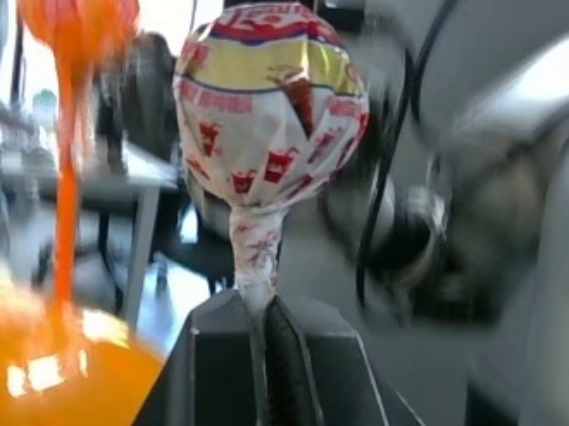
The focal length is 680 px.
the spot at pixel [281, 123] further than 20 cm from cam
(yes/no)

no

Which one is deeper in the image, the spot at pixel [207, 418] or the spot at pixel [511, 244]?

the spot at pixel [511, 244]

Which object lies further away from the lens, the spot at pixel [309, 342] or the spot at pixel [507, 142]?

the spot at pixel [507, 142]

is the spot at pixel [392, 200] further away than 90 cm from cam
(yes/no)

no

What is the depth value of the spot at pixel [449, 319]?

about 40.1 cm

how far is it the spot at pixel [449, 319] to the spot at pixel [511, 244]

about 6.9 cm

